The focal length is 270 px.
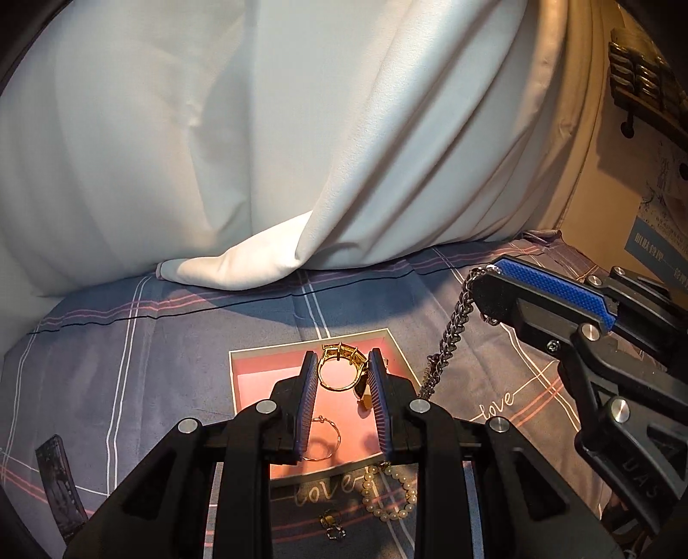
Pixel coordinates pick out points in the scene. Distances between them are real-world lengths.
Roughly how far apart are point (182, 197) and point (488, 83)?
420mm

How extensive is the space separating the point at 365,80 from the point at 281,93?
0.089 m

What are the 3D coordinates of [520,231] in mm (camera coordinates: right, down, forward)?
(576, -192, 715)

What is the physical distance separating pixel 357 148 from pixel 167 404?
1.156 ft

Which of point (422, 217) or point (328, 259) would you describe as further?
point (328, 259)

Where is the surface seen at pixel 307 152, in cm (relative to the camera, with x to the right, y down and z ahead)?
(-4.3, -16.2, 28.0)

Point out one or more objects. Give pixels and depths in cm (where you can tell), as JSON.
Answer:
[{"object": "small metal earring", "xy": [333, 527]}, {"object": "watch", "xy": [365, 389]}, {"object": "box", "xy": [240, 357], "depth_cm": 28.6}, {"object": "grey-blue checked bedsheet", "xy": [171, 344], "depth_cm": 32.1}, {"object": "gold bracelet", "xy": [340, 371]}, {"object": "thin wire bangle", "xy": [323, 439]}]

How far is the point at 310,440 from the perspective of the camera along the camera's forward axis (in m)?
0.258

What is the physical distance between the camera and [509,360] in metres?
0.357

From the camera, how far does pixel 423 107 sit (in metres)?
0.229

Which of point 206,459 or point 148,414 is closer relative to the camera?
point 206,459

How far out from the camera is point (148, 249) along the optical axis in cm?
35.1

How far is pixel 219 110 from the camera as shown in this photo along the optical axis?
242mm

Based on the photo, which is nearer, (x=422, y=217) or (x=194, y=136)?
(x=194, y=136)

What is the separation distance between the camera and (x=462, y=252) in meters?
0.581

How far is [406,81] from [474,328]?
37.6cm

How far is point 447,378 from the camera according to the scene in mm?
334

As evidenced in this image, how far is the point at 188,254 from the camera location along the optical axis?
15.70 inches
